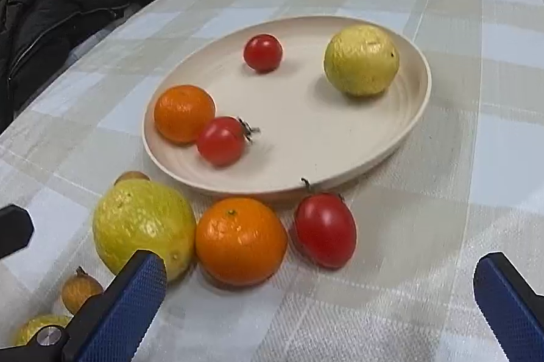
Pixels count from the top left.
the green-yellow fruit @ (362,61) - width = 5.3 centimeters.
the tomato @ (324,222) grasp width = 2.9 centimeters.
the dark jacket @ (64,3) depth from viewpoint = 68.8 centimeters.
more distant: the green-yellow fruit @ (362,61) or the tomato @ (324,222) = The green-yellow fruit.
